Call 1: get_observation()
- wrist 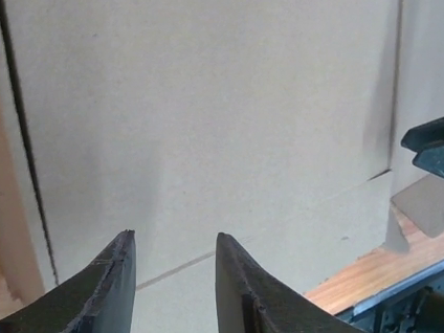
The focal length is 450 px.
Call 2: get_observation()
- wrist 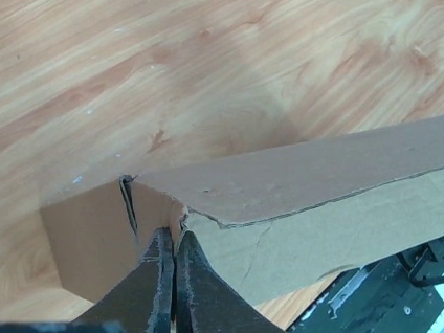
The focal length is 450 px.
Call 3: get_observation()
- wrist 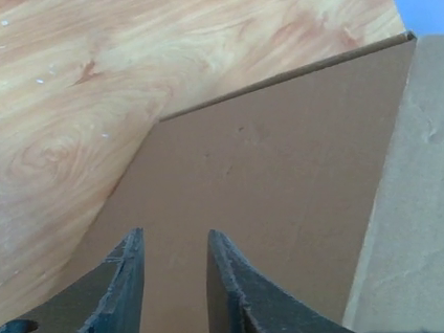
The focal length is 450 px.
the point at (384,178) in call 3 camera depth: 16.2cm.
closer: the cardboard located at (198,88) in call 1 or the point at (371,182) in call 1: The cardboard located at (198,88) in call 1.
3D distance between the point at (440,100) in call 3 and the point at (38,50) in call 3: 22.9cm.
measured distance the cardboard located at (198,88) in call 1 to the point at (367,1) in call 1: 13.7cm.
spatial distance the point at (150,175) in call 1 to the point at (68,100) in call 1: 4.8cm.
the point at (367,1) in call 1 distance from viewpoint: 27.6cm.
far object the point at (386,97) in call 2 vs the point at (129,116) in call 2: The point at (386,97) in call 2.
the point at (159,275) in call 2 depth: 10.0cm.
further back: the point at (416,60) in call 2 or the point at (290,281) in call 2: The point at (416,60) in call 2.
